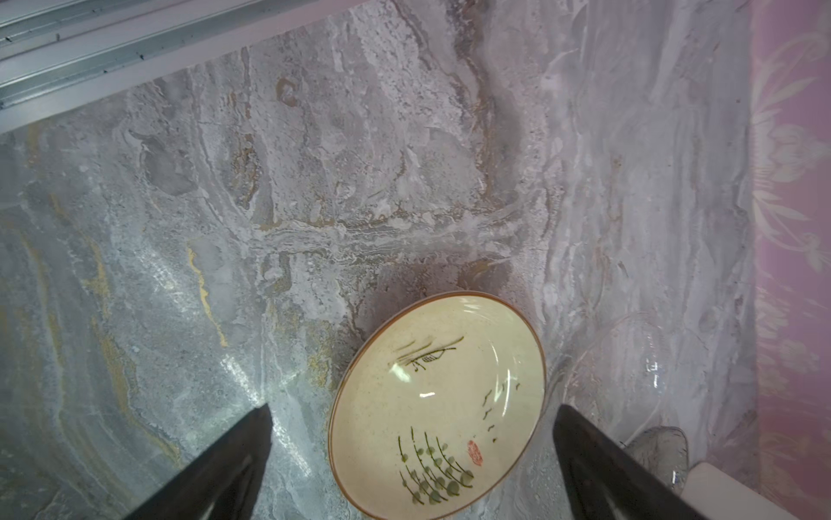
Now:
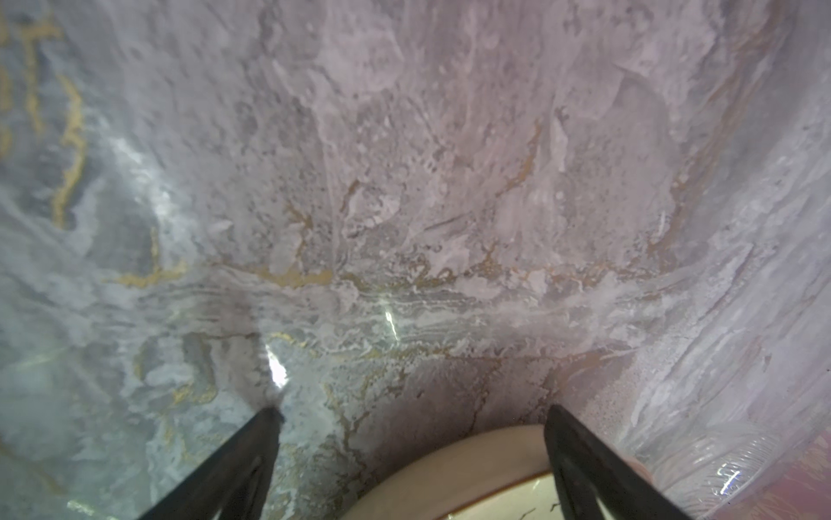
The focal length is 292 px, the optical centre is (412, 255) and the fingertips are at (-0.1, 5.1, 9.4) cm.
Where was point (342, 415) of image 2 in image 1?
[349, 301]
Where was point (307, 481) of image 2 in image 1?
[336, 352]
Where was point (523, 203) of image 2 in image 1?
[407, 181]
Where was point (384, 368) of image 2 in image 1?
[365, 270]
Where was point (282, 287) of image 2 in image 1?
[315, 227]
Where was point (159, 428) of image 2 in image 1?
[267, 305]
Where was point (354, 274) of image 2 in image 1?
[343, 220]
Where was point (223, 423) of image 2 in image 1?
[294, 304]
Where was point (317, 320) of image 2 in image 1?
[330, 243]
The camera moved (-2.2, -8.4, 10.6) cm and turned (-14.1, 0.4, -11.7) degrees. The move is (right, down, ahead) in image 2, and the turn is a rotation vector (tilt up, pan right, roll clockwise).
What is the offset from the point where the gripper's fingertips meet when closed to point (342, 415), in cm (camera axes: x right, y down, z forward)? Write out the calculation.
In image 1: (349, 301)
Lens distortion: small
Without the rotation = (349, 301) rotated by (14.1, -0.4, 11.7) degrees = (346, 215)
Parallax in y = 215 - 415 = -200 px
Pixels from centre = 215 - 255 = -40 px
Depth = (focal length · move down - pixels from centre · move ahead) / parallax = (292 · (-8.4) - (-40) · 10.6) / (-200) = (-2452.8 - (-424)) / (-200) = -2028.8 / (-200) = 10.1 cm
Right of the camera ≈ -2.4 cm
Down from the camera ≈ 5.1 cm
From the fingertips = (right, down, depth) - fingertips = (-2.4, 5.1, 10.1) - (-0.1, 5.1, 9.4) = (-2.3, 0.0, 0.7) cm
Between the fingers? maybe
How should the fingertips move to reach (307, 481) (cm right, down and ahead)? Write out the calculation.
In image 1: (336, 352)
Lens distortion: small
Without the rotation = (336, 352) rotated by (14.1, -0.4, 11.7) degrees = (327, 261)
Parallax in y = 261 - 481 = -220 px
Pixels from centre = 261 - 255 = 6 px
Depth = (focal length · move down - pixels from centre · move ahead) / parallax = (292 · (-8.4) - 6 · 10.6) / (-220) = (-2452.8 - 63.6) / (-220) = -2516.4 / (-220) = 11.4 cm
Right of the camera ≈ -4.1 cm
Down from the camera ≈ 8.3 cm
From the fingertips = (right, down, depth) - fingertips = (-4.1, 8.3, 11.4) - (-0.1, 5.1, 9.4) = (-4.0, 3.2, 2.0) cm
Between the fingers? no
